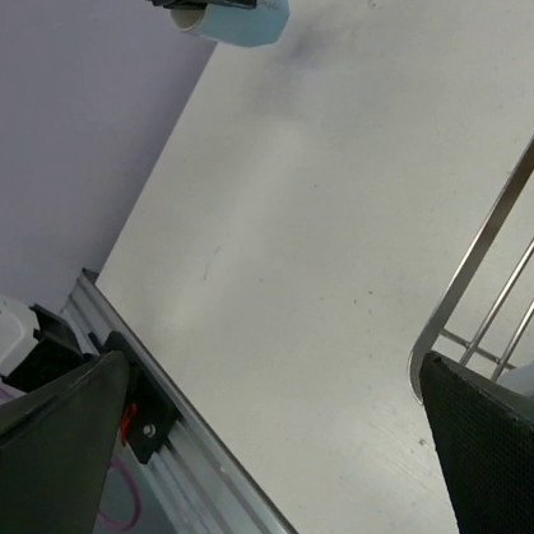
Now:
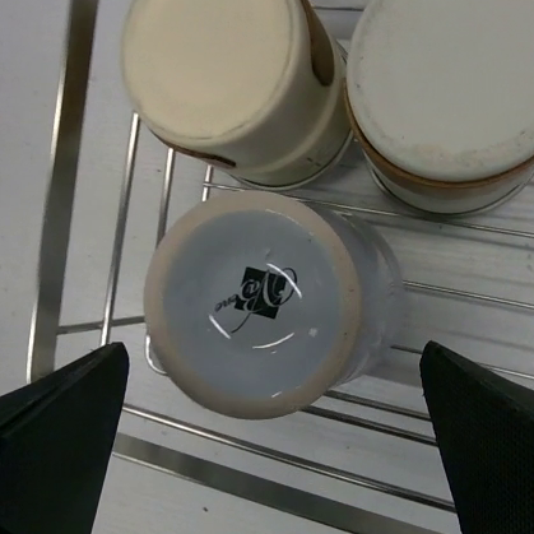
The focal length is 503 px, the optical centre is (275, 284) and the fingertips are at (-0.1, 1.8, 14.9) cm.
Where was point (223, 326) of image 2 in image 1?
out of view
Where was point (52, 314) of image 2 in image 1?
[443, 319]
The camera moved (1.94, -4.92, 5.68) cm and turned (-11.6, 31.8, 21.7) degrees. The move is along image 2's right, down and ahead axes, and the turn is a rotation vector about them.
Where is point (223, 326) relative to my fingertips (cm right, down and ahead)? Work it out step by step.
Same point in image 1: out of view, so can't triangulate
Depth ≈ 14.9 cm
Right of the camera = (x − centre x) × depth ÷ focal length = (223 − 275) × 14.9 ÷ 503 = -1.5 cm
Down from the camera = (y − centre y) × depth ÷ focal length = (326 − 284) × 14.9 ÷ 503 = 1.2 cm
Offset = (right, down, depth) − fingertips = (-1.5, 1.2, 14.9) − (-0.1, 1.8, 14.9) = (-1.4, -0.6, 0.0) cm
Between the fingers? yes
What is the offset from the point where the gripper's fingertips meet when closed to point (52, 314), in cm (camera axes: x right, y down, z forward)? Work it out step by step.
Same point in image 1: (443, 319)
Lens distortion: small
Without the rotation = (443, 319) rotated by (11.6, -31.8, -21.7) degrees = (143, 206)
Shift in y = 206 − 314 = -108 px
Pixels from centre = 206 − 284 = -78 px
Depth = (focal length × move down − pixels from centre × move ahead) ÷ shift = (503 × (-4.92) − (-78) × 5.68) ÷ (-108) = (-2474.76 − (-443.04)) ÷ (-108) = -2031.72 ÷ (-108) = 18.8 cm
Right of the camera = (x − centre x) × depth ÷ focal length = (52 − 275) × 18.8 ÷ 503 = -8.3 cm
Down from the camera = (y − centre y) × depth ÷ focal length = (314 − 284) × 18.8 ÷ 503 = 1.1 cm
Offset = (right, down, depth) − fingertips = (-8.3, 1.1, 18.8) − (-0.1, 1.8, 14.9) = (-8.2, -0.7, 3.9) cm
Between the fingers? no
